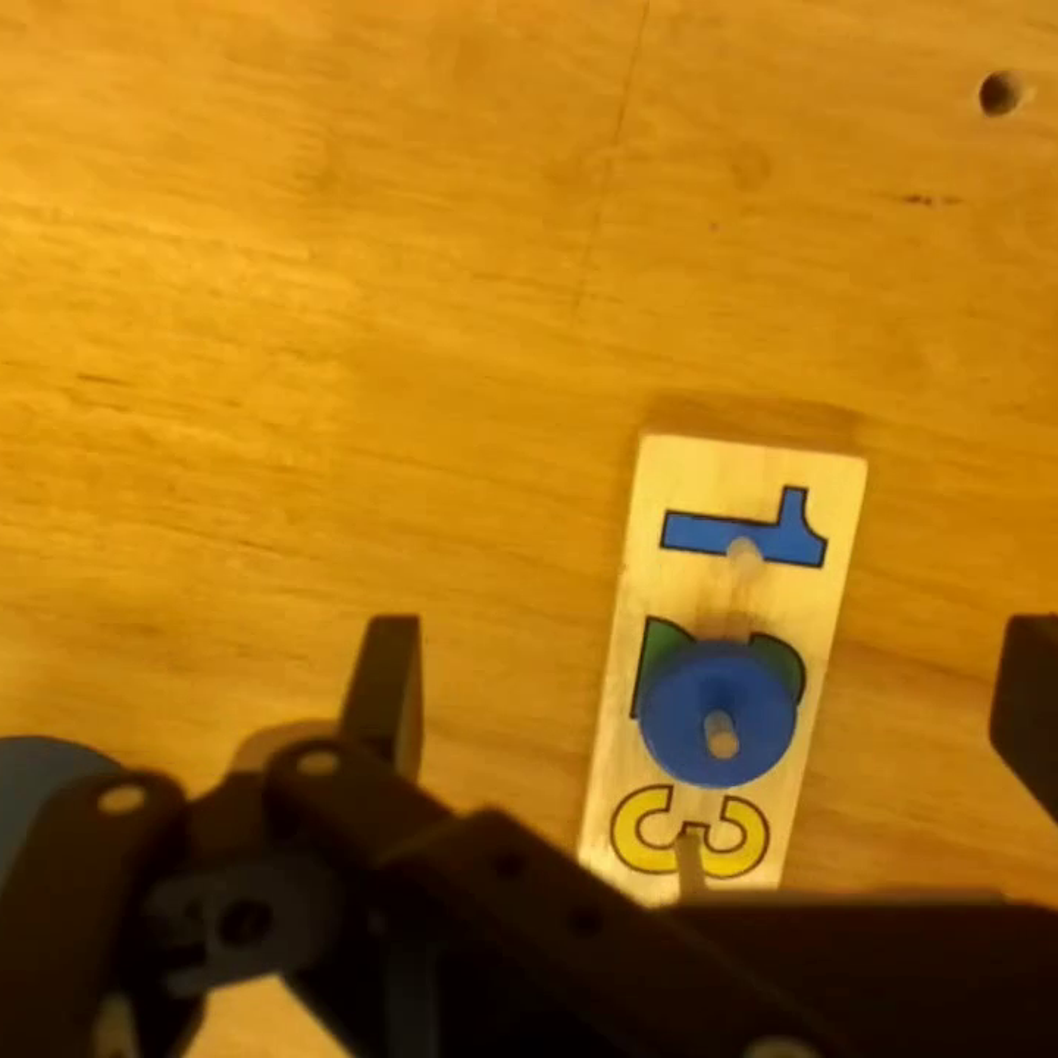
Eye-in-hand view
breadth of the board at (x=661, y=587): 2 inches
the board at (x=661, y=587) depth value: 10 inches
